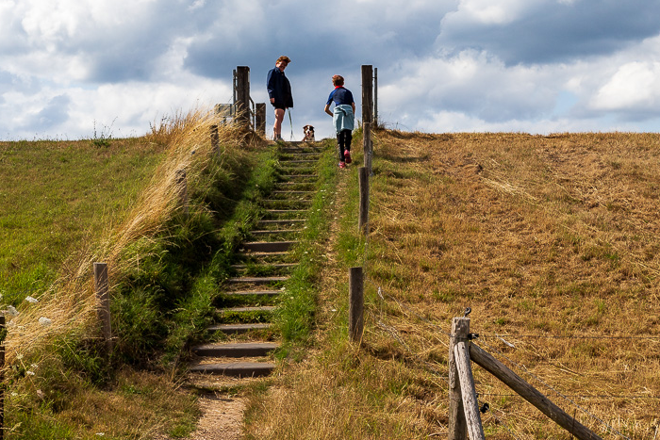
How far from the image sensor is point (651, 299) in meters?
10.7

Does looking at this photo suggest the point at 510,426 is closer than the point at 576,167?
Yes

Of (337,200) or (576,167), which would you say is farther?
(576,167)

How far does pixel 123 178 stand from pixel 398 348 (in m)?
10.0

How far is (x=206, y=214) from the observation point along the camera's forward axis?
13157mm

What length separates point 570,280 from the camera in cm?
1131

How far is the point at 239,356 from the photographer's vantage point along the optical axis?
9514 mm

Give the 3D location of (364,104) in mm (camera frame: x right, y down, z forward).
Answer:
(1045, -3498, 19511)

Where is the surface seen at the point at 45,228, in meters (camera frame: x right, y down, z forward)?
(-5.34, 0.15, 12.64)

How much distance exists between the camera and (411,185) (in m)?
15.8

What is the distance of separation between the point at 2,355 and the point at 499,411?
184 inches

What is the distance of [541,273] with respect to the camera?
11.5m

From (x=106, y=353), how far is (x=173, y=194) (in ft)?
15.0

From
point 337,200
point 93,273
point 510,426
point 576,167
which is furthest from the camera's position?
point 576,167

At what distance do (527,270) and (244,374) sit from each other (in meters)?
5.55

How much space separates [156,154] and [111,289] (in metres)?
9.43

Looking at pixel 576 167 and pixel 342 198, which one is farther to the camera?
pixel 576 167

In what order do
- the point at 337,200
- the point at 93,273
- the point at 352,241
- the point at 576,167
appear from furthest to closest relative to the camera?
the point at 576,167 → the point at 337,200 → the point at 352,241 → the point at 93,273

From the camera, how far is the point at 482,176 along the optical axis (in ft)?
56.1

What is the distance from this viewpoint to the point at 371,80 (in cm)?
1941

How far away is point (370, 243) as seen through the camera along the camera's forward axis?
12.0 m

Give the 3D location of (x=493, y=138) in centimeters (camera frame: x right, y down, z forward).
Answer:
(546, -271, 2139)

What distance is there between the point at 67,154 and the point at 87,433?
47.2 feet
